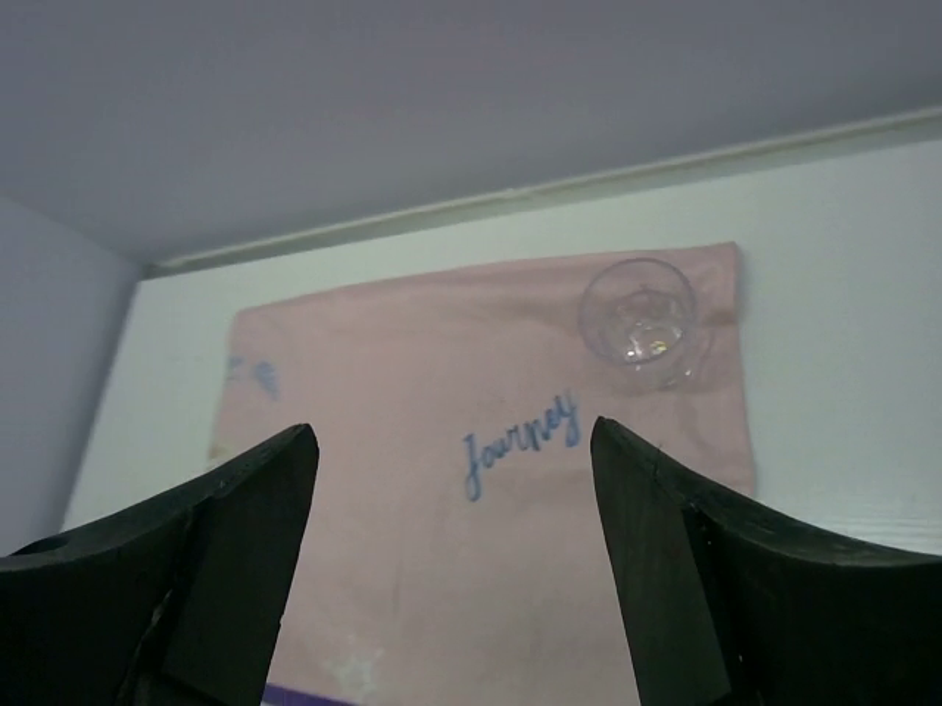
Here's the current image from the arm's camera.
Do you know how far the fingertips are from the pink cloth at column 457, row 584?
It measures 0.378 m.
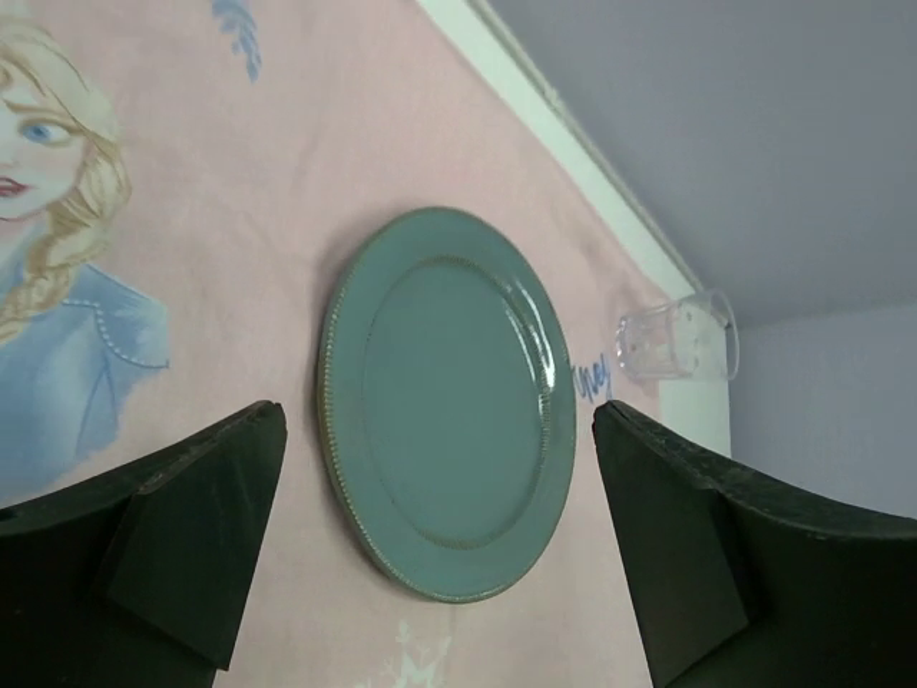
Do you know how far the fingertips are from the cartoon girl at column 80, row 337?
It measures 0.129 m.
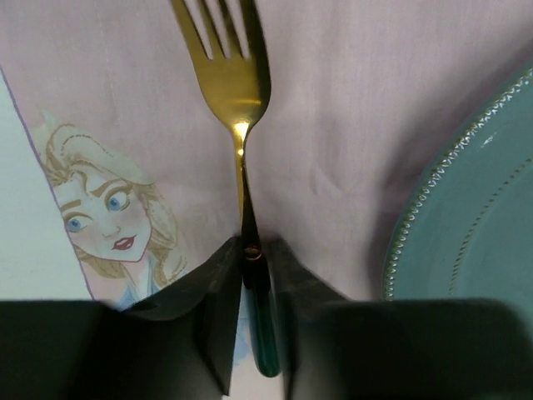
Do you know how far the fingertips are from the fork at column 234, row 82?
It measures 0.069 m.
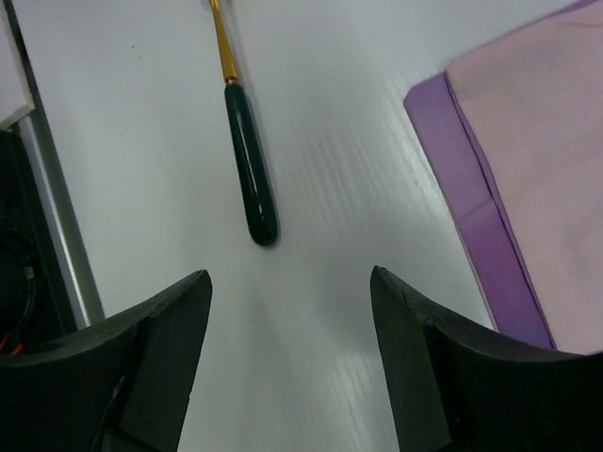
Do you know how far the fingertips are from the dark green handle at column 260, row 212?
It measures 0.050 m.
